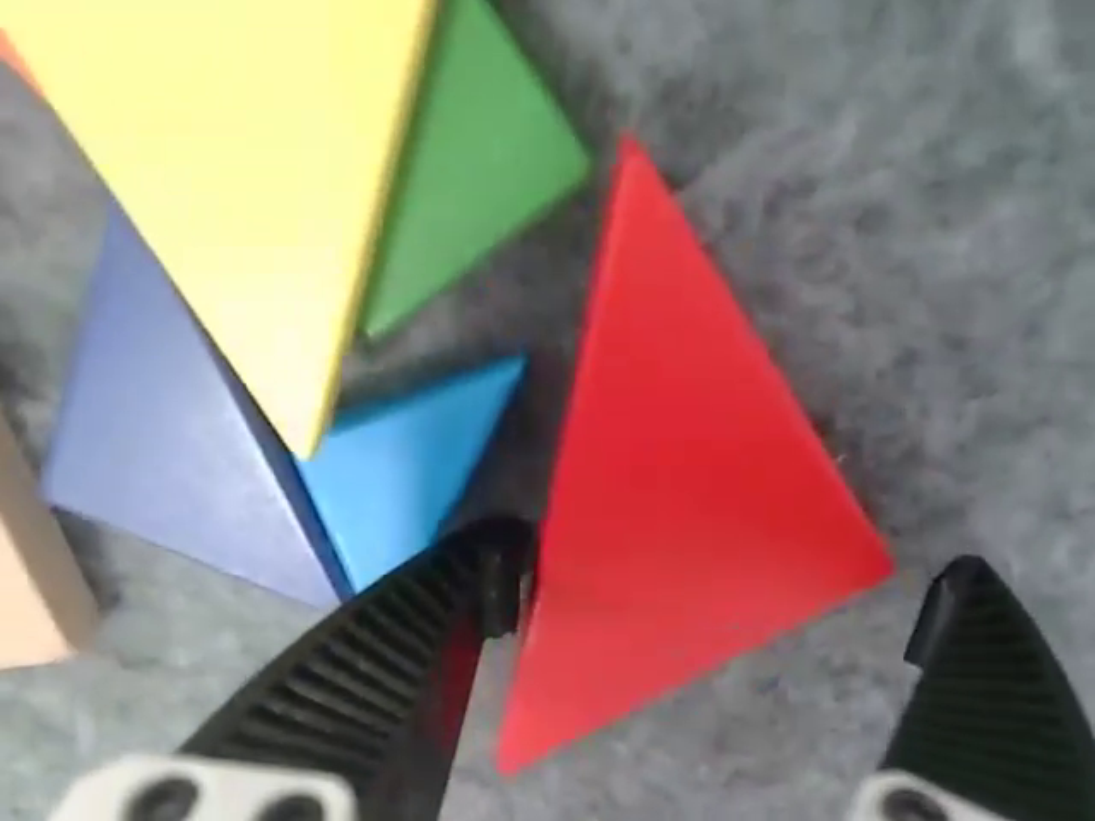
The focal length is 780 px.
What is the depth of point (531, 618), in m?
0.116
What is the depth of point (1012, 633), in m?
0.094
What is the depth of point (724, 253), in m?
0.101
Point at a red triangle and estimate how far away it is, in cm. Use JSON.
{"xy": [685, 464], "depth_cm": 10.4}
